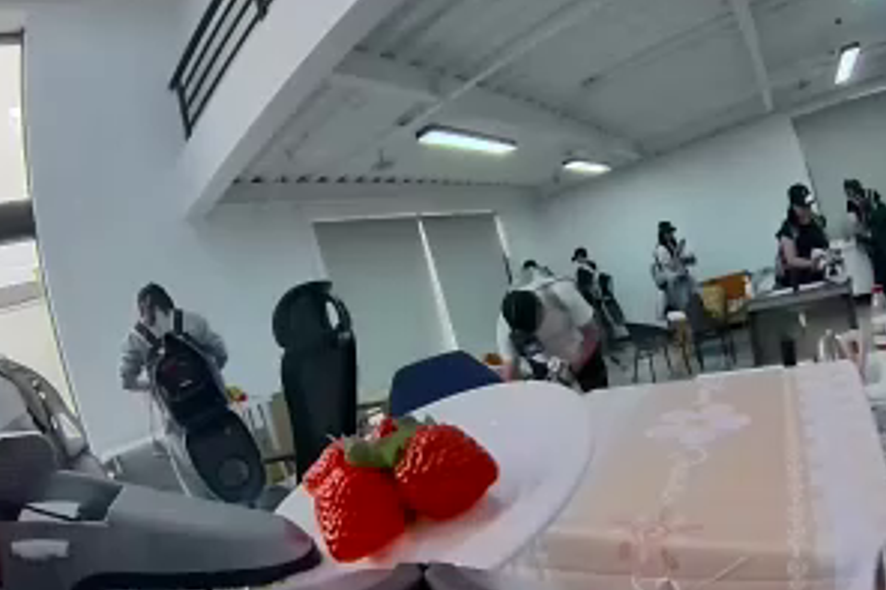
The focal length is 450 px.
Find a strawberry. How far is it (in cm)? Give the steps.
Position in the image: (447, 471)
Edge pixels: (396, 471), (495, 471)
Span in pixels = 495 - 396 = 99 px
Real span ≈ 3.4 cm
Distance = focal length × real span / span in pixels = 450 × 3.4 / 99 = 15.5 cm
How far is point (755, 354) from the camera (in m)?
3.006
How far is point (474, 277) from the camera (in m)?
5.631
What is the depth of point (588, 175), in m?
5.495
